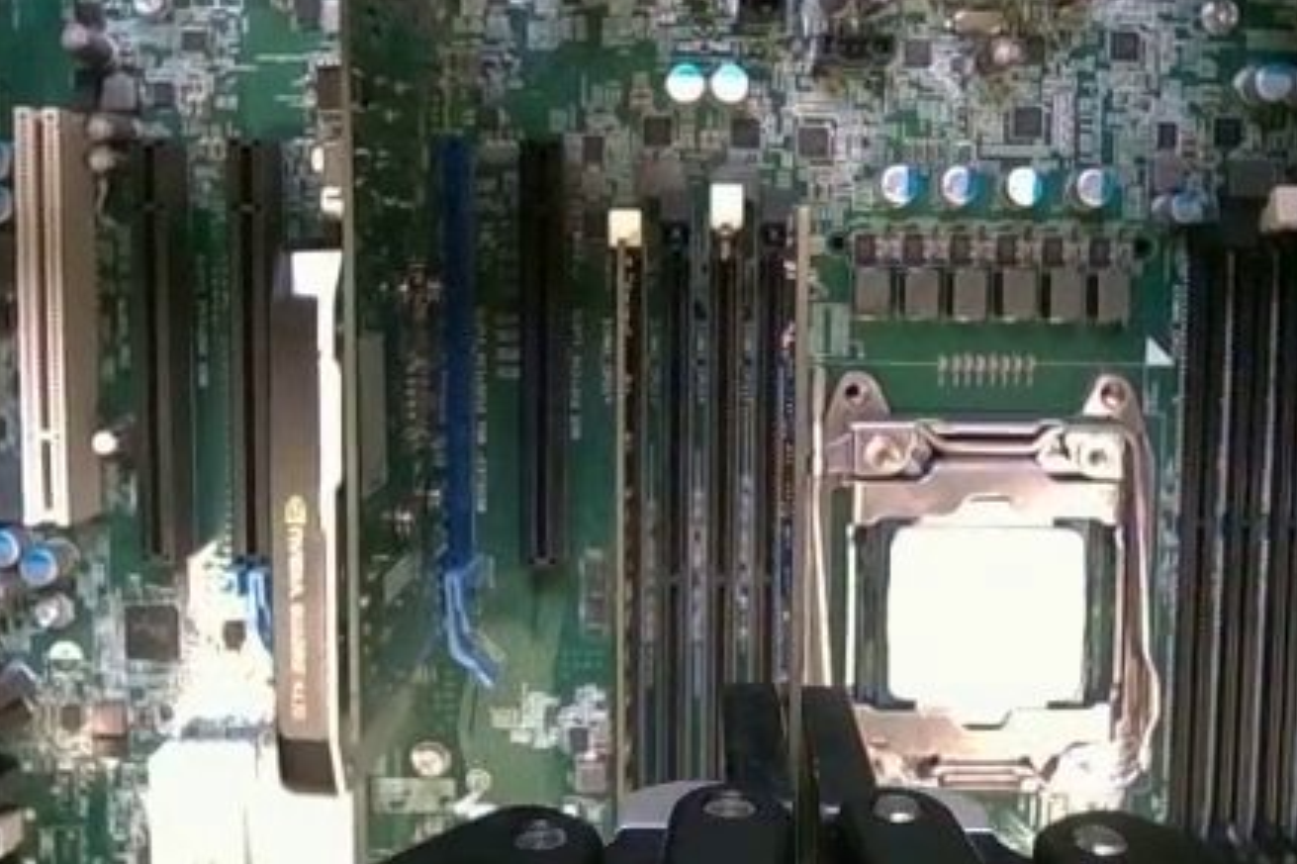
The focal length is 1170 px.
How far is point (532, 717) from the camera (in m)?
0.259
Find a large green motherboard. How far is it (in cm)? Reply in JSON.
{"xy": [942, 188], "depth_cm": 24.7}
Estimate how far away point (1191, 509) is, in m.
0.255
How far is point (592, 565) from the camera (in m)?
0.257
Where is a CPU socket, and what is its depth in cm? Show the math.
Position in the image: (980, 544)
Opposite edges: (983, 420), (983, 791)
Apparent size = 791 − 420 = 371 px
Physical size ≈ 8.2 cm
Distance from the camera = focal length × physical size / apparent size = 1170 × 8.2 / 371 = 25.9 cm
